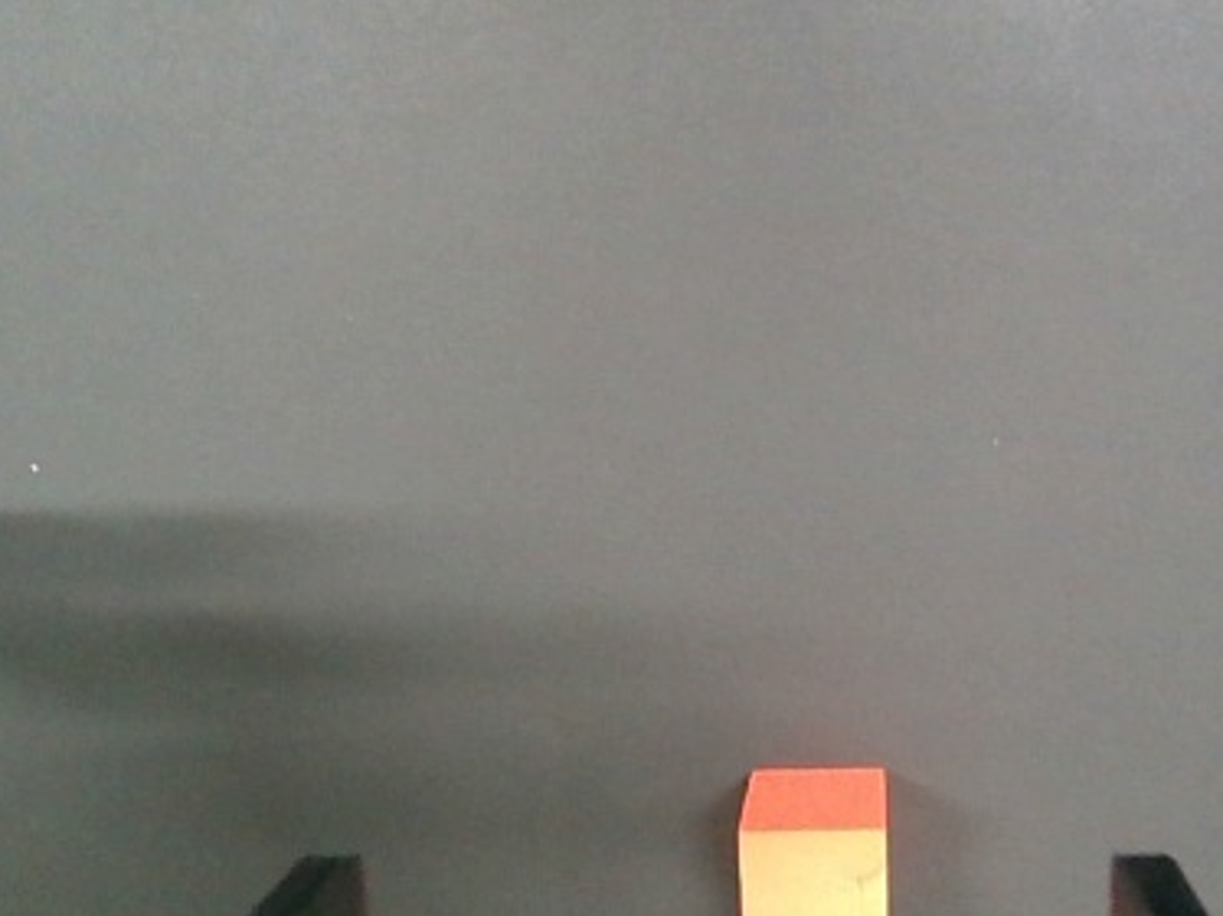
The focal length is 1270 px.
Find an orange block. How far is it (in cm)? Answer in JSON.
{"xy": [812, 865], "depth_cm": 52.0}
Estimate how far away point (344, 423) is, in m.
0.56
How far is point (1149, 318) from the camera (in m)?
0.53
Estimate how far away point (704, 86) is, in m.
0.52
